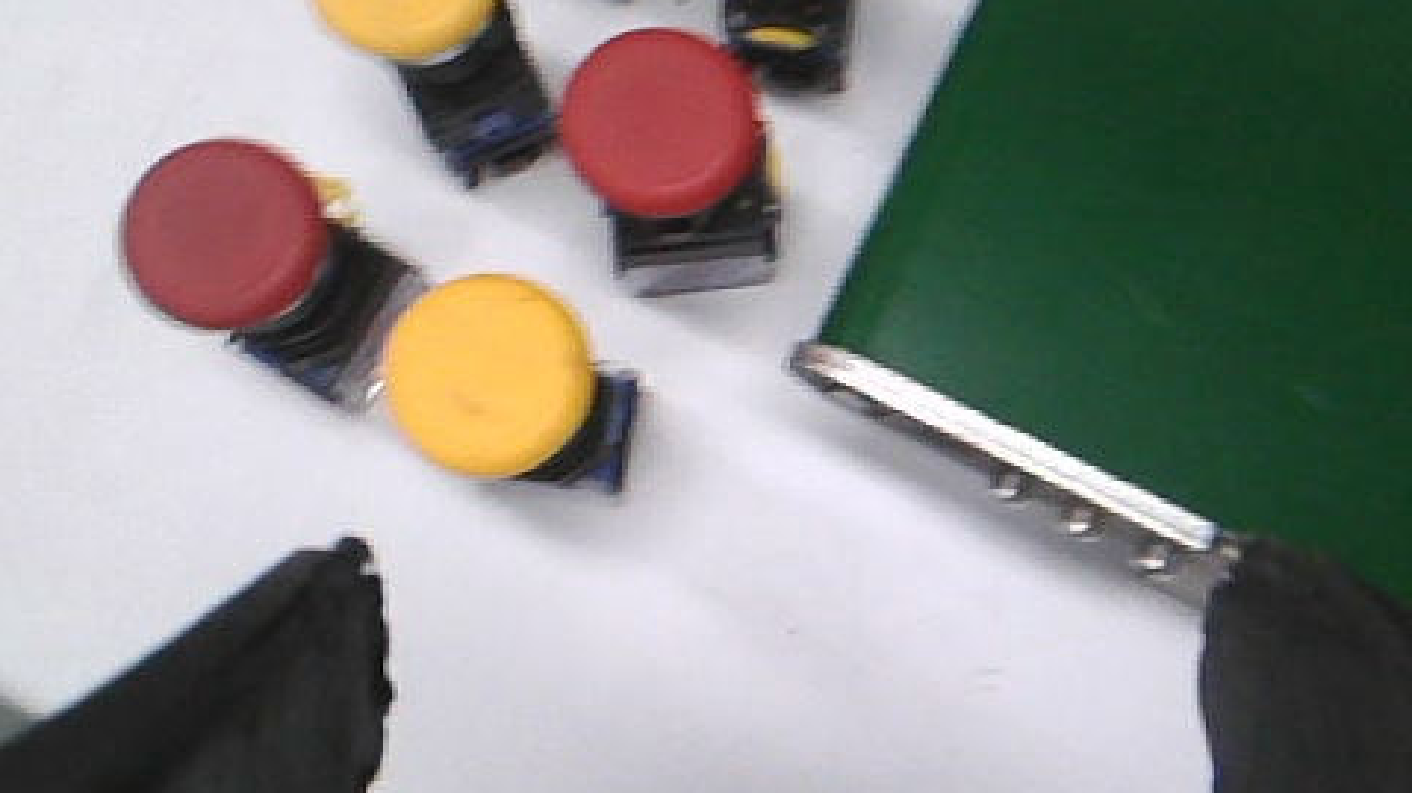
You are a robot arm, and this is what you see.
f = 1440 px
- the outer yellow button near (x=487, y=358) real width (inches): 1.4
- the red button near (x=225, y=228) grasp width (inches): 1.5
